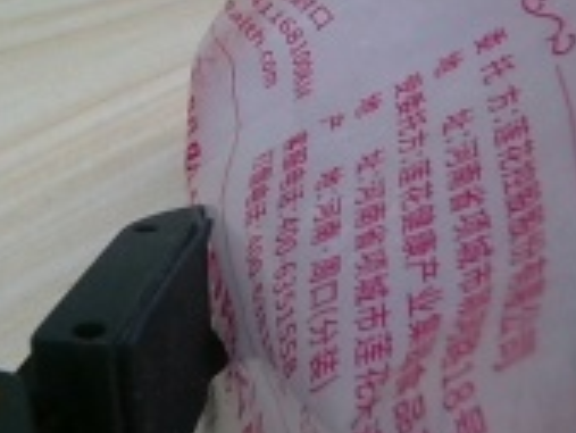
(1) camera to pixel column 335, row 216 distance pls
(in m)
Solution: It's 0.083 meters away.
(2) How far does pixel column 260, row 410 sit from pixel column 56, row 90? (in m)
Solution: About 0.115 meters, straight-line.
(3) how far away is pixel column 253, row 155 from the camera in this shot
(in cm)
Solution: Looks like 10.2 centimeters.
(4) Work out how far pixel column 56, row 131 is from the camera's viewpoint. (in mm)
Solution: Looks like 173 millimeters.
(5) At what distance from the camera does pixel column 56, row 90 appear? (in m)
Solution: The depth is 0.181 meters.
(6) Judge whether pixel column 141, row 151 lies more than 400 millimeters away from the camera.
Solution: no
